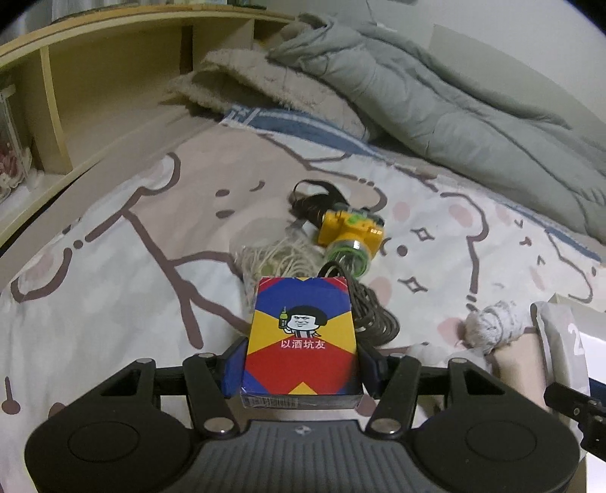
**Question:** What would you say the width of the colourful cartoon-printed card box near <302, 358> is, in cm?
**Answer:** 5.4

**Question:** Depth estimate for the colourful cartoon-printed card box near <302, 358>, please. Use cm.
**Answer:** 13.1

